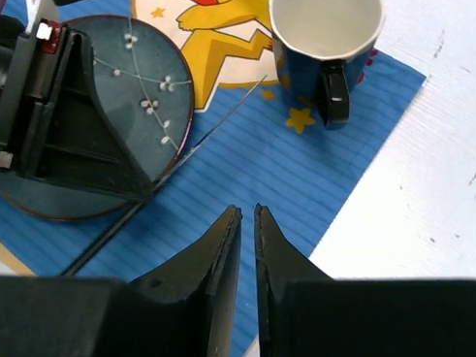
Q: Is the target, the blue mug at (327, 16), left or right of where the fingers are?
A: That's right.
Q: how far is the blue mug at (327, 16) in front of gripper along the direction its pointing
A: Still 7.4 inches.
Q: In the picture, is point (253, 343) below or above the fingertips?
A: Point (253, 343) appears below the fingertips in the picture.
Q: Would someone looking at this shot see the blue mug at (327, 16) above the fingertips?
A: Yes.
